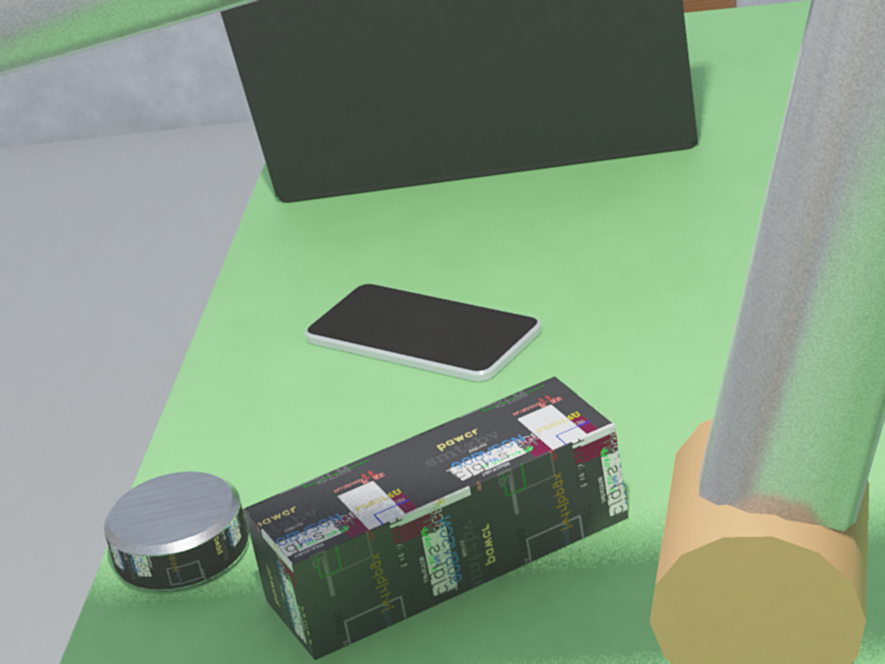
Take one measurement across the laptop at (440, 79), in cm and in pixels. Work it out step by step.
True size ≈ 33.5 cm
Edge pixels: (248, 105), (687, 46)
Size in pixels = √((687 - 248)² + (105 - 46)²) = 443 px
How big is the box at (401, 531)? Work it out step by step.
True size ≈ 22.5 cm
Edge pixels: (264, 590), (617, 439)
Size in pixels = √((617 - 264)² + (590 - 439)²) = 384 px
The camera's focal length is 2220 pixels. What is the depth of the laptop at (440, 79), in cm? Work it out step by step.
Distance = focal length × true size / size in pixels = 2220 × 33.5 / 443 = 167.9 cm
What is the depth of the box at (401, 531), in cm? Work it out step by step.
Distance = focal length × true size / size in pixels = 2220 × 22.5 / 384 = 130.1 cm
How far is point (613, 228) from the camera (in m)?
1.648
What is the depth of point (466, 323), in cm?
154.7
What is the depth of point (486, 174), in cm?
175.2
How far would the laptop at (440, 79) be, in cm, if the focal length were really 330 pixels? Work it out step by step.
Distance = focal length × true size / size in pixels = 330 × 33.5 / 443 = 25.0 cm
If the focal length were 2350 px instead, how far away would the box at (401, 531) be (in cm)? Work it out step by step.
Distance = focal length × true size / size in pixels = 2350 × 22.5 / 384 = 137.7 cm
